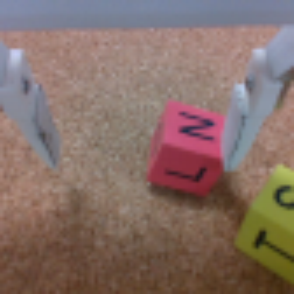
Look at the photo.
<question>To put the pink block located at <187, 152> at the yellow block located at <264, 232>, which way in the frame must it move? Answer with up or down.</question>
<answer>down</answer>
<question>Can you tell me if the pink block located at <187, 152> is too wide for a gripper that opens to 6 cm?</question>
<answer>no</answer>
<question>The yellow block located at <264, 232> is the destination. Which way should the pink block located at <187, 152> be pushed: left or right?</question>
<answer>right</answer>
